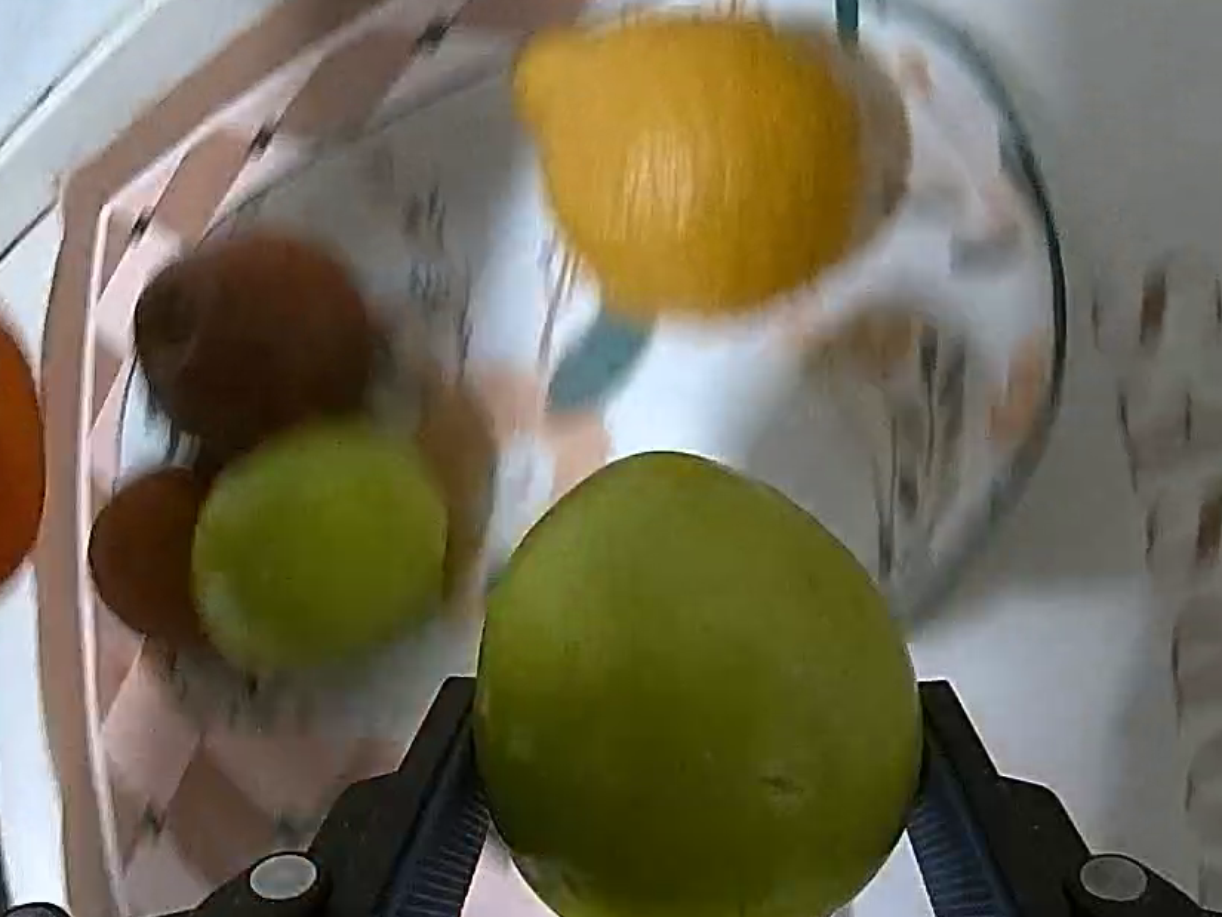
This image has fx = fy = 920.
[request] Facing the camera, which way do I nudge the smaller green fruit seen at [325, 541] so it gets nearer the big green fruit seen at [698, 711], my left or right?
[reply] left
[request] If the smaller green fruit seen at [325, 541] were pushed to the right in the image, would it end up nearer the photo's centre?
[reply] yes
[request] If the brown fruit seen at [258, 338] drifted to the right in the image, would it gain clearance from the lemon?
[reply] no
[request] If the lemon tows the brown fruit seen at [258, 338] behind it, which way is the pair heading in the image, left or right?
[reply] right
[request] If the photo is rotated 90 degrees clockwise, which ends up farther left: the lemon or the smaller green fruit seen at [325, 541]?
[reply] the smaller green fruit
[request] A list sorted from nearest to farthest from the camera puts the big green fruit seen at [698, 711] before the smaller green fruit seen at [325, 541]. Is that order wrong or correct?
[reply] correct
